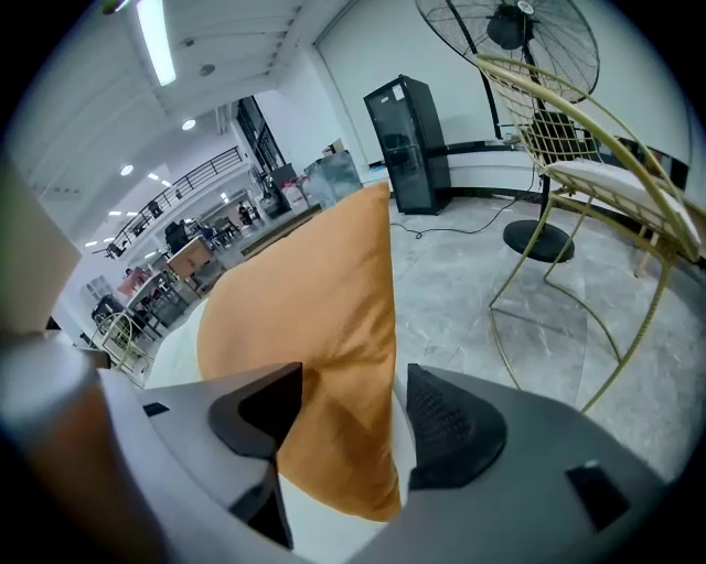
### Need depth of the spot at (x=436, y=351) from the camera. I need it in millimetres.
About 481 mm

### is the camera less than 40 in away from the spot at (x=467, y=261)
Yep

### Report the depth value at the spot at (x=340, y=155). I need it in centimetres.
About 188.5 cm

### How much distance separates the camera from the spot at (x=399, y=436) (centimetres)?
About 16.7 cm

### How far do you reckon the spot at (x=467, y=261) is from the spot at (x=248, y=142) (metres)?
About 8.588 m

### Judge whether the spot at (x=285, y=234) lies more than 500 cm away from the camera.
Nope

